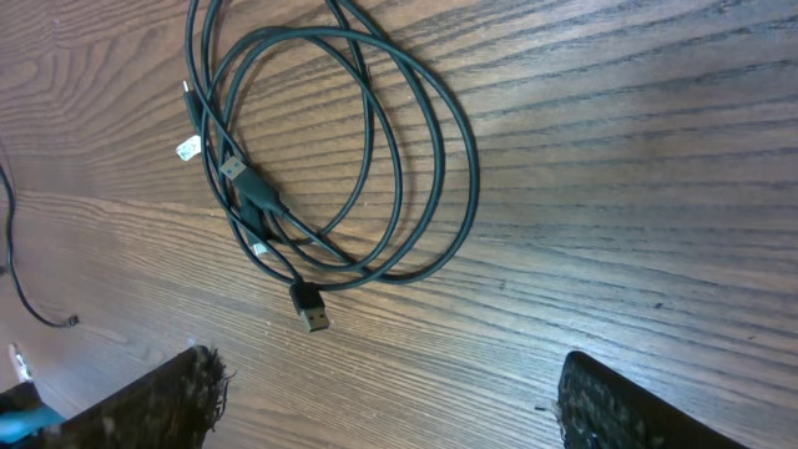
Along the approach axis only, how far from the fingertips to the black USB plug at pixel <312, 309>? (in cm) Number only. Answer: 12.5
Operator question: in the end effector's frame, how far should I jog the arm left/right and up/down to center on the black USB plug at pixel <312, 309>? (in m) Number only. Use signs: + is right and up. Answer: (-0.050, -0.076)
